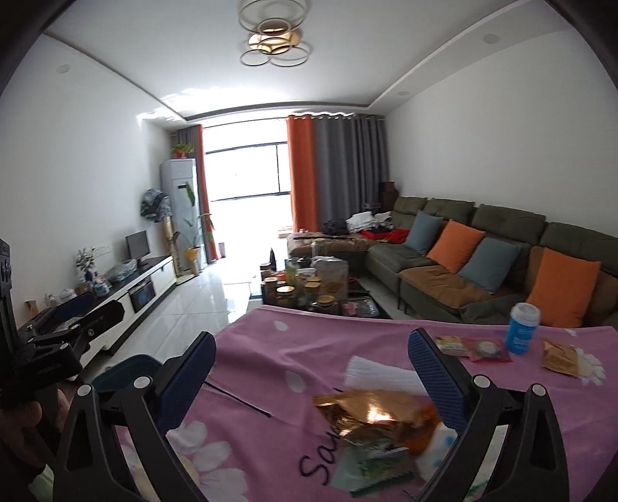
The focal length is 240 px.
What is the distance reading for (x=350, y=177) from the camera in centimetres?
364.4

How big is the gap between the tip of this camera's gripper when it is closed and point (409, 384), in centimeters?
15.4

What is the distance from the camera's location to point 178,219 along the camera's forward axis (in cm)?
299.0

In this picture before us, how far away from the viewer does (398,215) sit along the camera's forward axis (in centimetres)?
285.6

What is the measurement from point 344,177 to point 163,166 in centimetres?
287.4

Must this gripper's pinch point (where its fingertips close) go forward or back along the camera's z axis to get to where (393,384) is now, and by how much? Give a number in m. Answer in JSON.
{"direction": "forward", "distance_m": 0.087}

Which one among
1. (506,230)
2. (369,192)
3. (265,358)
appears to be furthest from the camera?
(369,192)

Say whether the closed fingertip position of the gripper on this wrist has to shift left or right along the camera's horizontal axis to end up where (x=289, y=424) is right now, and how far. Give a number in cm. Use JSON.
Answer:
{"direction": "left", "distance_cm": 2.6}

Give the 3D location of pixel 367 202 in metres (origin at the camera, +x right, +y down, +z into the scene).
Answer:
(0.931, -1.089, 3.754)

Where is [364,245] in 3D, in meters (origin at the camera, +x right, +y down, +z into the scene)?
(0.565, -0.244, 2.478)

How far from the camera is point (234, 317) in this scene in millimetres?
2009

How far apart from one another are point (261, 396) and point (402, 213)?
9.605 ft

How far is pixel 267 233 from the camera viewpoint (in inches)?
178.44

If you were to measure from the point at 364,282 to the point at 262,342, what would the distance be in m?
2.19

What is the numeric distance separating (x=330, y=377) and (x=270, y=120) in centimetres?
415.4

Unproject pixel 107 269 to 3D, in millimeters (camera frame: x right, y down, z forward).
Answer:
(-2072, 13, 1765)

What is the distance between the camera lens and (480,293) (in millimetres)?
1153

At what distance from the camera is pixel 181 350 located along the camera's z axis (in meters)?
1.49

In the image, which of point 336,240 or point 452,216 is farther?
point 336,240

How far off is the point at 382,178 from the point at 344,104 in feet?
4.58

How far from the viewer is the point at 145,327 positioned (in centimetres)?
175.9

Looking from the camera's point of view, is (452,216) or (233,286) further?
(233,286)

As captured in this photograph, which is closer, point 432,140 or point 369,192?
point 432,140

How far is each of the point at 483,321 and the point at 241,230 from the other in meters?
4.27

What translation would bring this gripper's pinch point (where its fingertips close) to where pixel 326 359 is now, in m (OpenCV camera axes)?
(0.023, 0.103, 0.215)

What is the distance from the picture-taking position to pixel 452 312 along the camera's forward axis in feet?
3.60

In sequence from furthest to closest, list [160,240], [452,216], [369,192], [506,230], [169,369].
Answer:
[369,192] → [160,240] → [452,216] → [506,230] → [169,369]
